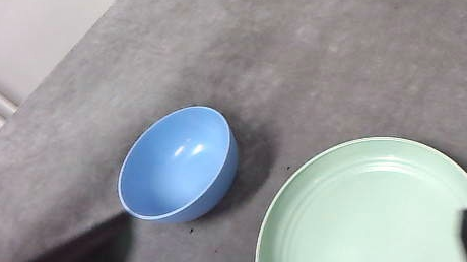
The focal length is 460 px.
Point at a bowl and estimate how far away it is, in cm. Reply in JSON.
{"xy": [178, 162], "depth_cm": 53.1}
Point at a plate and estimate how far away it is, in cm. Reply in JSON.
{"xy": [370, 249], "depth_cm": 38.8}
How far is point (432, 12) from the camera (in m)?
0.523
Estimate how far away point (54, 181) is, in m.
0.617
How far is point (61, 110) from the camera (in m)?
0.712
